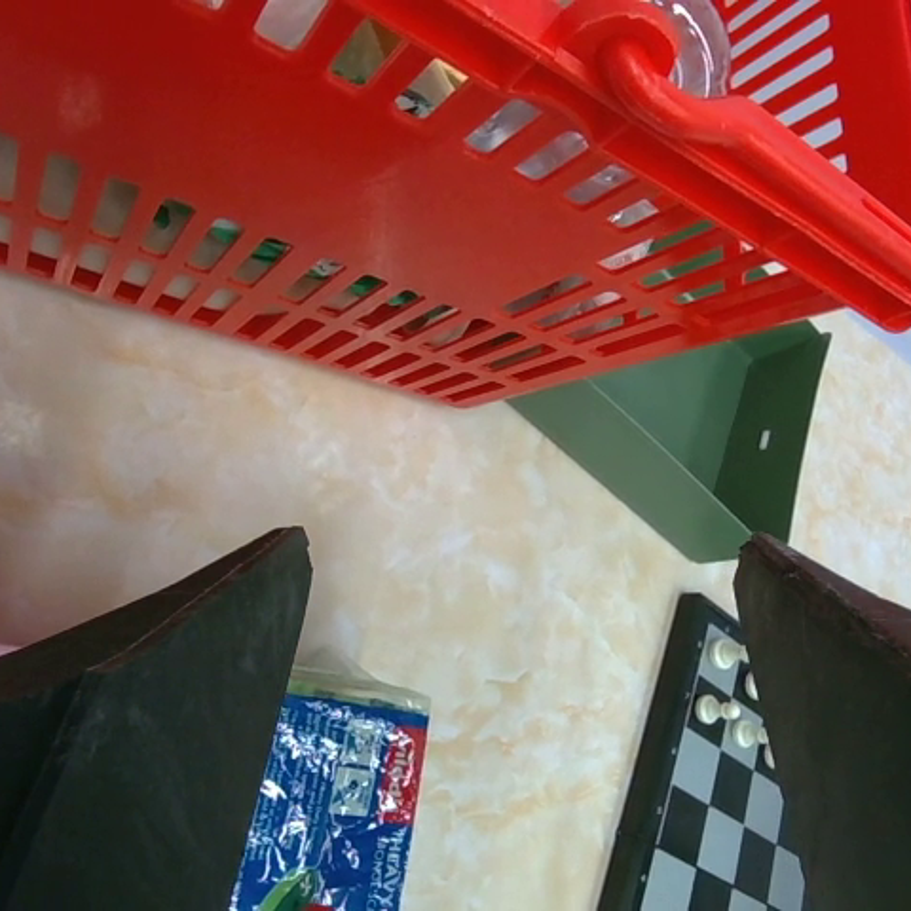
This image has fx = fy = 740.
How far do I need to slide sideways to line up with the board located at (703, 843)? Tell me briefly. Something like 103 mm right.
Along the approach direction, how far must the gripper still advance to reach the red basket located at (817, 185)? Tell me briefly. Around 70 mm to go.
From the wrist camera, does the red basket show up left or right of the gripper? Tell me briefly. Going by the photo, right.
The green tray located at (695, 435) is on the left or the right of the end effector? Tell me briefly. Should be right.
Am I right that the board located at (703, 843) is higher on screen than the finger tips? No.
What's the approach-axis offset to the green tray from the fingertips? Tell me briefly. 255 mm more.
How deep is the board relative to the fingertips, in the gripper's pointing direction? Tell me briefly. 17 mm or so.
